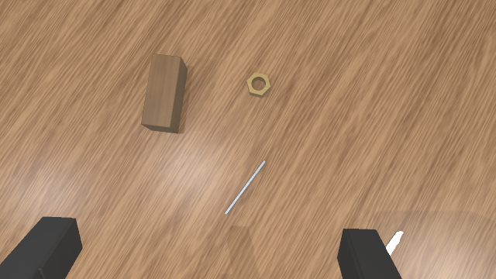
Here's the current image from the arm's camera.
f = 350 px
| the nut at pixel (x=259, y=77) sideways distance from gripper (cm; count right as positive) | +1.9 |
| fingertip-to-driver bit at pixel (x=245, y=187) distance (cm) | 20.1 |
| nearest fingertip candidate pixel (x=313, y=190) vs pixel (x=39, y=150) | pixel (x=313, y=190) |
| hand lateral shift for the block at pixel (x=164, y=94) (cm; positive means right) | -6.0 |
